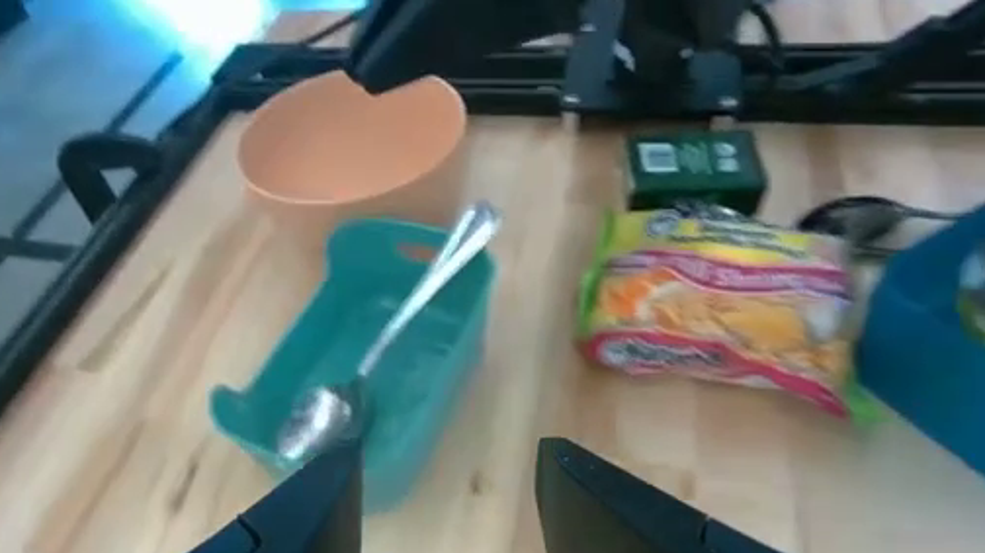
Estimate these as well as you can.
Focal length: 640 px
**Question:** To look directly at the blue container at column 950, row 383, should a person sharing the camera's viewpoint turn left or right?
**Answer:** right

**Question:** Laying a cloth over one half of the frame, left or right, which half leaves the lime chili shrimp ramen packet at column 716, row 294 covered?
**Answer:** right

